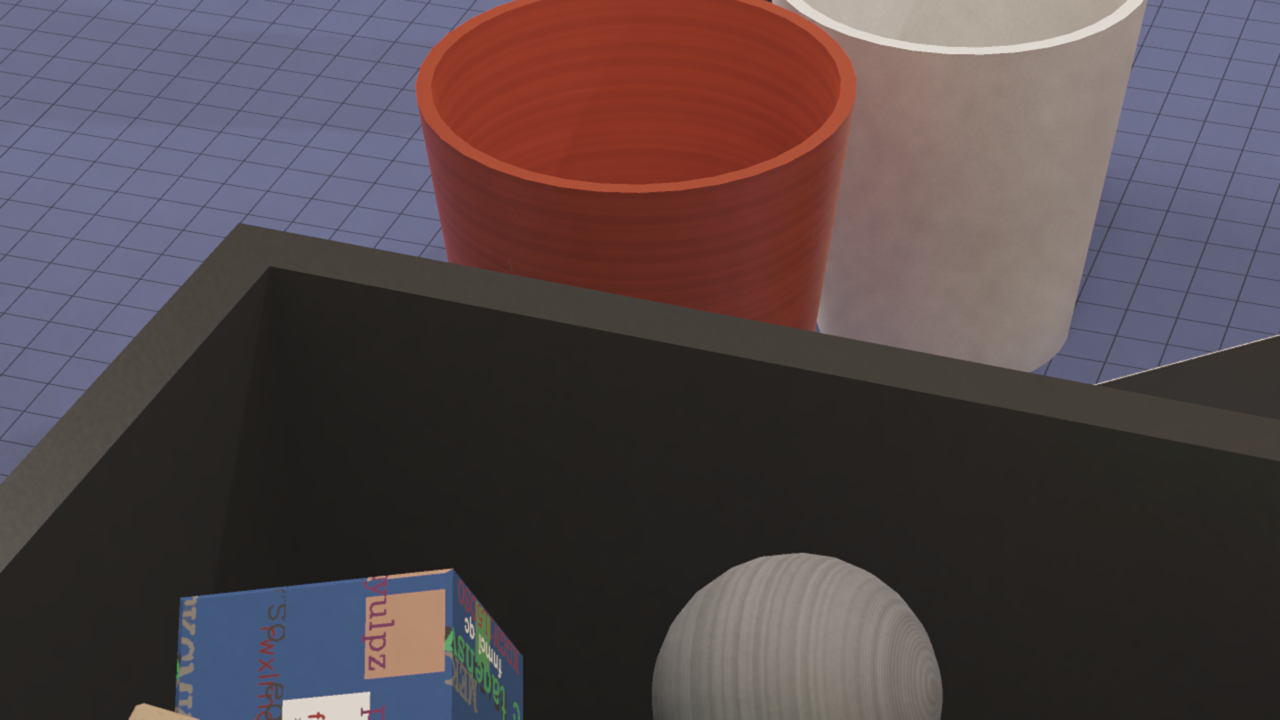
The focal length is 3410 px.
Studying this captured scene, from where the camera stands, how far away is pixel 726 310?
0.65 m

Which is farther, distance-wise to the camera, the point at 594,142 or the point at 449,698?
the point at 594,142

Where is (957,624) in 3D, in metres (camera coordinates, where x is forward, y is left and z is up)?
(0.558, -0.052, -0.043)

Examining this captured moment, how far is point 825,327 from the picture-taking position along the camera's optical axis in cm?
76.6

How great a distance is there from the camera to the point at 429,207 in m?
0.82

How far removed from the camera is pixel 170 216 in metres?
0.82

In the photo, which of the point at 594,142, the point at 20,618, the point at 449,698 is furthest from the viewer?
the point at 594,142

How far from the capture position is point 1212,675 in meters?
0.55

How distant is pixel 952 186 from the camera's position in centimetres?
71.7

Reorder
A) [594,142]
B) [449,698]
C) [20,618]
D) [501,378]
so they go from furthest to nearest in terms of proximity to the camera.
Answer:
[594,142], [501,378], [20,618], [449,698]

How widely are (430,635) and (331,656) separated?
0.54 inches

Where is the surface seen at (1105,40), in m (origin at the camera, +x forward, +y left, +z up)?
(0.706, -0.096, 0.066)

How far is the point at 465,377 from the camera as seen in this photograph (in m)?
0.57

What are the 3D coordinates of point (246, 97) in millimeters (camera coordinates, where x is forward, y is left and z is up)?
(868, 100, 67)

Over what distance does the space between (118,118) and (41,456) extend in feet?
1.14

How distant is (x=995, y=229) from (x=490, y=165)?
0.455 feet

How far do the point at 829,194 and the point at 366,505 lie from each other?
120 mm

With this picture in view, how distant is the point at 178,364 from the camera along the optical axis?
544 millimetres

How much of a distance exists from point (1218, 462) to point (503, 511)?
0.13 m

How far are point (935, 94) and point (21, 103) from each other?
273mm

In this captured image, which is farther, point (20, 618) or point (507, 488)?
point (507, 488)

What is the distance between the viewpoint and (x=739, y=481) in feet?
1.83
